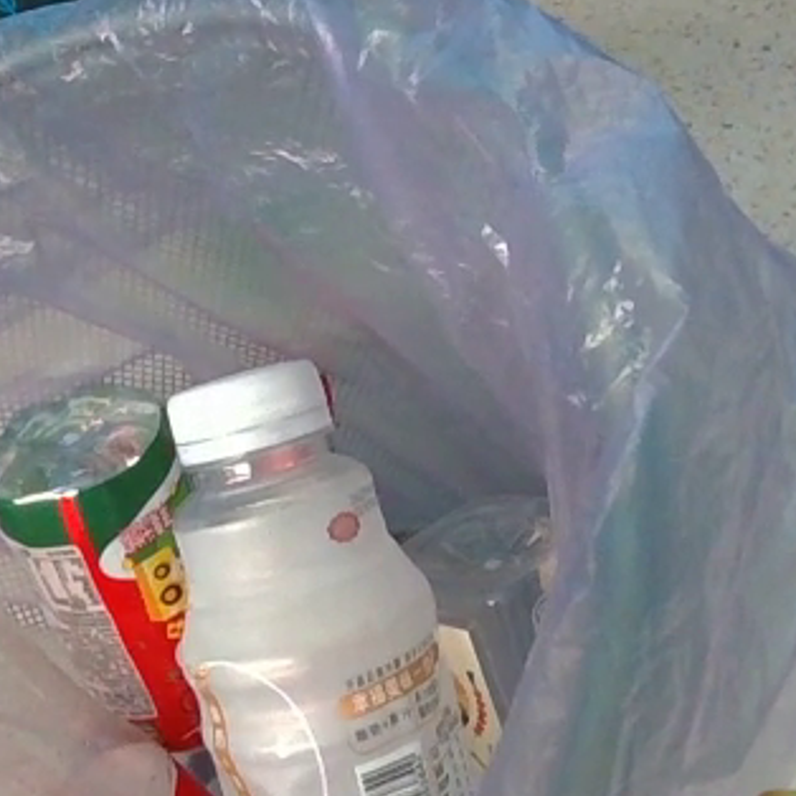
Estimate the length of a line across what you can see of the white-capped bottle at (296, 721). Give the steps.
Real size ~ 6.3 cm
Endpoints: (210, 747), (451, 677)
Size in the image = sqrt((451 - 210)**2 + (747 - 677)**2) = 251 px
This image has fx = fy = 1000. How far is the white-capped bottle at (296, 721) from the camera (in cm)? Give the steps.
Depth = focal length * real size / size in the image = 1000 * 6.3 / 251 = 25.1 cm
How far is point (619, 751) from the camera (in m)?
0.098
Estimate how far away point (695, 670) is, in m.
0.107
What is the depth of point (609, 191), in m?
0.118
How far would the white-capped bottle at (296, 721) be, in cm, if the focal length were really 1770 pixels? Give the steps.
Depth = focal length * real size / size in the image = 1770 * 6.3 / 251 = 44.4 cm
